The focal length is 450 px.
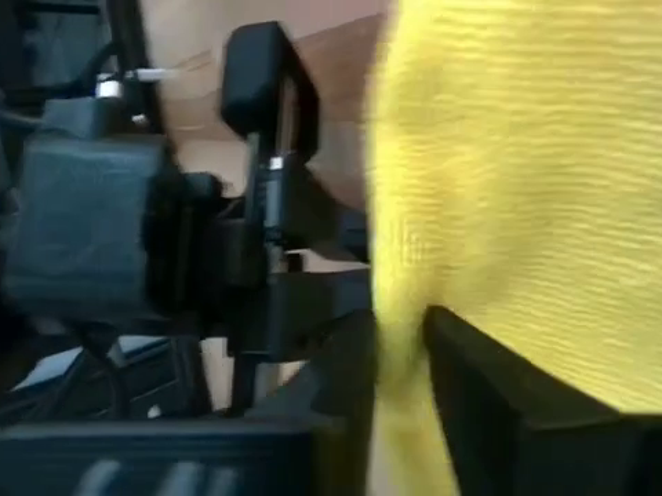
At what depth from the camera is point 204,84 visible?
362mm

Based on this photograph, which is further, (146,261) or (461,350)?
(146,261)

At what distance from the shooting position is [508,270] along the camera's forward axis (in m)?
0.123

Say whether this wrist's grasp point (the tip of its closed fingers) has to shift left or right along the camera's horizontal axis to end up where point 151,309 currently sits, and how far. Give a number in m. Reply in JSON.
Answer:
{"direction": "left", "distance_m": 0.070}

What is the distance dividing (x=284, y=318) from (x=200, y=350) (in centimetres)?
45.4

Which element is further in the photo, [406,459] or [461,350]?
[406,459]

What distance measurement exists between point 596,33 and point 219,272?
0.126 meters

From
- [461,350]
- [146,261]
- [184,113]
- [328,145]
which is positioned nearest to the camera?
[461,350]

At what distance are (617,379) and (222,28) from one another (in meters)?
0.311

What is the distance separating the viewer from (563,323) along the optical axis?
0.125 metres

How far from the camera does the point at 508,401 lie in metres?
0.059

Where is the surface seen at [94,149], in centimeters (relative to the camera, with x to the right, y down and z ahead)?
(-6.8, -2.9, 13.4)

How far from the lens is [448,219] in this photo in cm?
11.3

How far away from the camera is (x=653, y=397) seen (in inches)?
4.77

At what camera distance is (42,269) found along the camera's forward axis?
13.1cm

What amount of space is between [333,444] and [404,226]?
0.068m

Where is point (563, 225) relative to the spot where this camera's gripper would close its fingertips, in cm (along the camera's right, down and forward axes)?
(4.4, -2.5, 0.8)

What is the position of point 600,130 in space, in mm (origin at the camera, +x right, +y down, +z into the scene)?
(66, -29, 105)

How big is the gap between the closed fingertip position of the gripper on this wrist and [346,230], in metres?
0.085

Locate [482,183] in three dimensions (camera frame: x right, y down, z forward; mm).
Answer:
(40, -17, 114)

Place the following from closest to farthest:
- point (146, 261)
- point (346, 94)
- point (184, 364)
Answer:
point (146, 261) < point (346, 94) < point (184, 364)

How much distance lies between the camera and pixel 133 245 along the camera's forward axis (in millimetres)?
131

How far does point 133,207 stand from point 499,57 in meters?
0.107

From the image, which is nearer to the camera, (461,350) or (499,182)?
(461,350)

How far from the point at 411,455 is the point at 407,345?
0.098 feet

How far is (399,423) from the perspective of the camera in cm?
10.6

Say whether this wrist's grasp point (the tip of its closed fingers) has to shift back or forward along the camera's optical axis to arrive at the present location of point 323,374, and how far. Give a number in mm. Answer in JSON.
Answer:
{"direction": "back", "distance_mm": 38}
